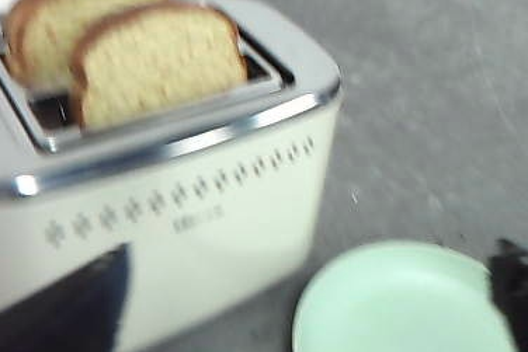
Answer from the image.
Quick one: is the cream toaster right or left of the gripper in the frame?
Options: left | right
left

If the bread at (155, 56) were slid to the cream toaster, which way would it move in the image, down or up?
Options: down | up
down

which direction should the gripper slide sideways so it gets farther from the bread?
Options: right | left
right

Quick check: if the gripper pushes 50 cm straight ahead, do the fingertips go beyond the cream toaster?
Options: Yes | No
Yes

